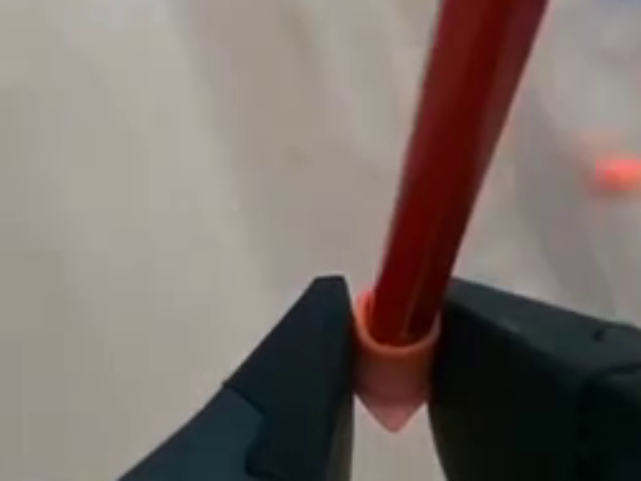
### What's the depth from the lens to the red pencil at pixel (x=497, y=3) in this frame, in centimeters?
approximately 5.9 cm

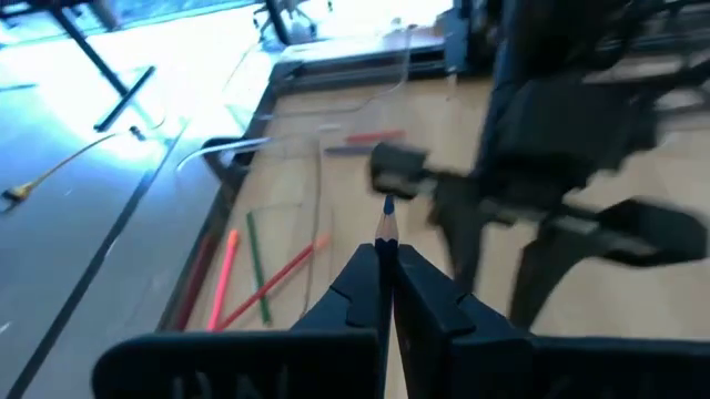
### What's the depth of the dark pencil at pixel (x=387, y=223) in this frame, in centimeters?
approximately 10.5 cm

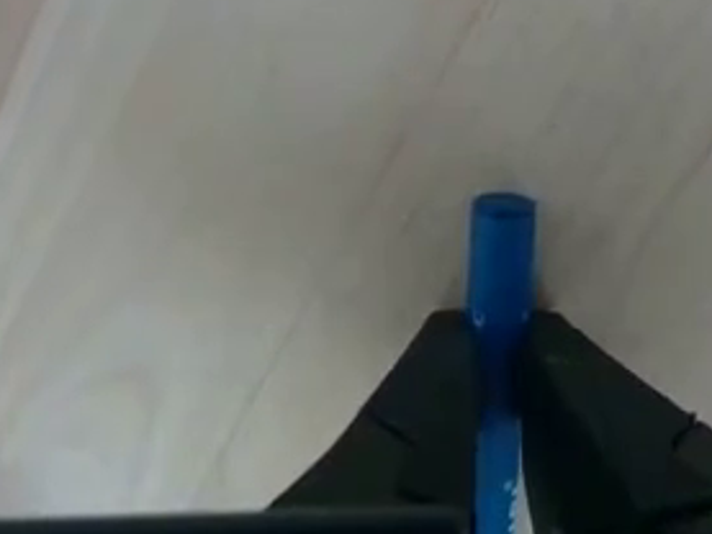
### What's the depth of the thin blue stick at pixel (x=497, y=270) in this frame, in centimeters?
approximately 9.3 cm

